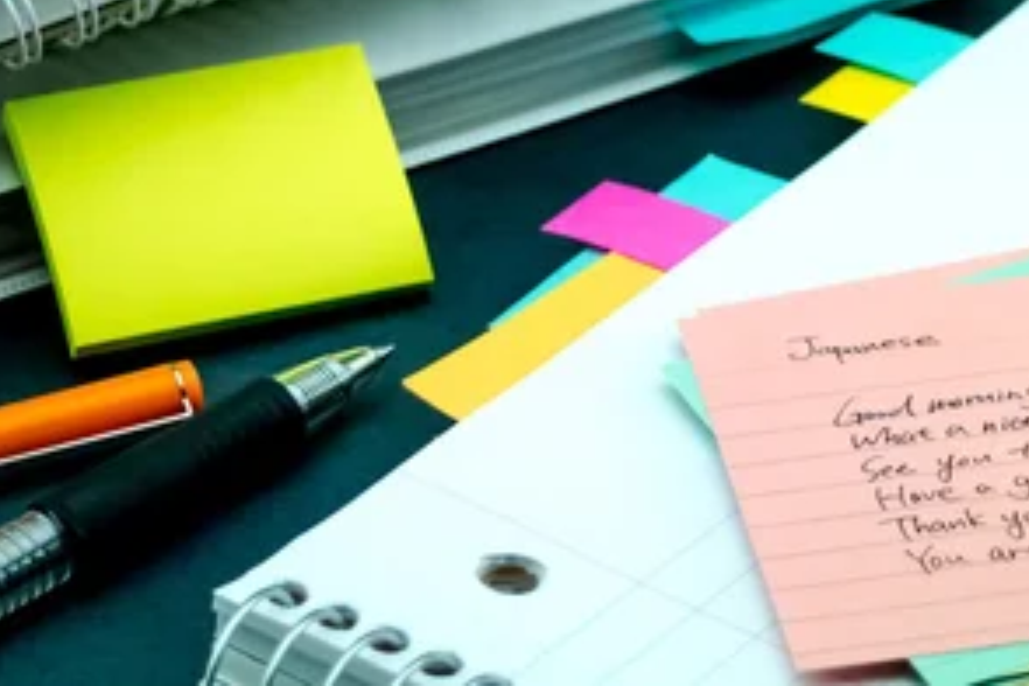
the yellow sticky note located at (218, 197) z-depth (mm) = 725
